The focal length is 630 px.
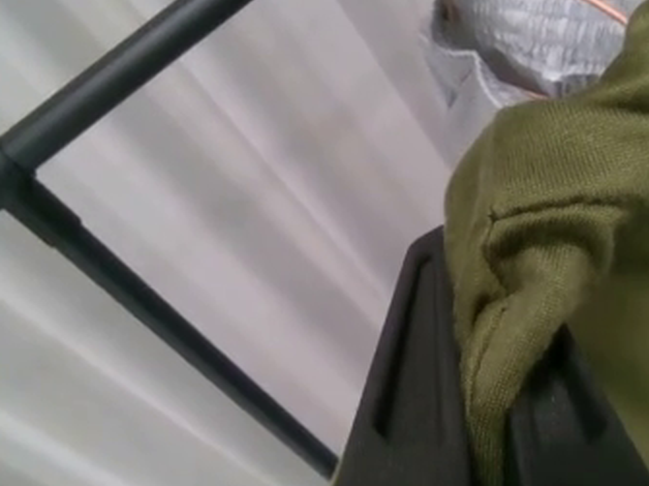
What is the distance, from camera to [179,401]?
1129mm

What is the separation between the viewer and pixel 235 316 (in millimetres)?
1132

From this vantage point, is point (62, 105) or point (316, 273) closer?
point (62, 105)

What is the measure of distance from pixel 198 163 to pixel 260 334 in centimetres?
33.3

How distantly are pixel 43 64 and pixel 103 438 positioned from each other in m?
0.610

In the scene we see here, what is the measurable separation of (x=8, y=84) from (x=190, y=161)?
25.4cm

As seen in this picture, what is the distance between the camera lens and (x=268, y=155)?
40.98 inches

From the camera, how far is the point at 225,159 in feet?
3.360

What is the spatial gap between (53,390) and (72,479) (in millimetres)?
185

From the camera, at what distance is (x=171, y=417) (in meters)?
1.134

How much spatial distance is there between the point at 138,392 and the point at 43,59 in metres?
0.538

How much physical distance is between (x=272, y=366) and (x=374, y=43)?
607 mm

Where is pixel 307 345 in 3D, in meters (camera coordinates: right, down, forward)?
(-0.033, 0.197, 1.201)

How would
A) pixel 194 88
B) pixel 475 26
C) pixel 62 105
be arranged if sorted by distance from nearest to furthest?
1. pixel 62 105
2. pixel 475 26
3. pixel 194 88

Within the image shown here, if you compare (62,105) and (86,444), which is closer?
(62,105)

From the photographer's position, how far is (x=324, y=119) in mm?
1046

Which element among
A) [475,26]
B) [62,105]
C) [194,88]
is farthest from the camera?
[194,88]

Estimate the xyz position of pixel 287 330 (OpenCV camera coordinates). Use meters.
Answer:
(-0.067, 0.163, 1.174)

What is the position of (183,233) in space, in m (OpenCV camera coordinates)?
(-0.225, -0.013, 1.048)

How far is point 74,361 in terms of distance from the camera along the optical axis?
41.09 inches

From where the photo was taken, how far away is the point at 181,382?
111.6 cm

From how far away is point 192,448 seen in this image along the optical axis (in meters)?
1.177

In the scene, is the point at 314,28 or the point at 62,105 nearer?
the point at 62,105
